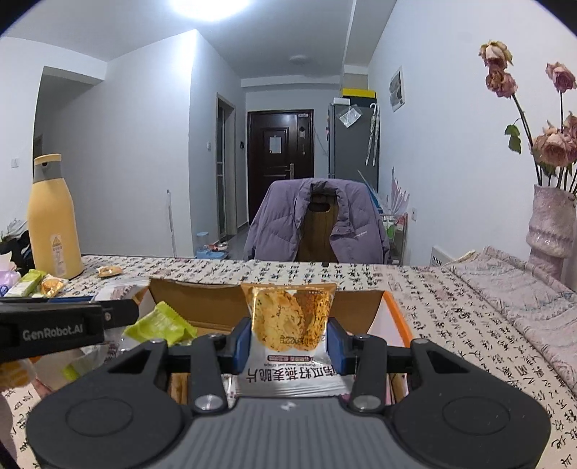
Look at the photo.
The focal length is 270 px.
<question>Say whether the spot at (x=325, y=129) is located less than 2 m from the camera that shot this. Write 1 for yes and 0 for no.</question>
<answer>0</answer>
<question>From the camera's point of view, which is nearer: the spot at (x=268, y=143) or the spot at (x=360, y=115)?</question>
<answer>spot at (x=360, y=115)</answer>
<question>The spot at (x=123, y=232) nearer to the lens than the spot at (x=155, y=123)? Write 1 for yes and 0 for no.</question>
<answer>0</answer>
